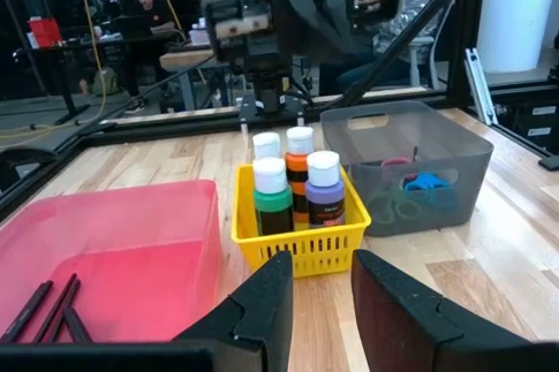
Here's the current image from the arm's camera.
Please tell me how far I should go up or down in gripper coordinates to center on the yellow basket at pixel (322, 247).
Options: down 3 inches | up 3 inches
down 3 inches
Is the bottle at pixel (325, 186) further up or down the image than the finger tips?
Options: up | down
up
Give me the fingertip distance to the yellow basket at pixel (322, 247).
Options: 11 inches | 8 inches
8 inches
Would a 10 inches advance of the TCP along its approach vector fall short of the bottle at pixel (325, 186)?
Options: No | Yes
No
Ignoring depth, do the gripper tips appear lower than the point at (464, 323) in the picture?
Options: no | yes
no
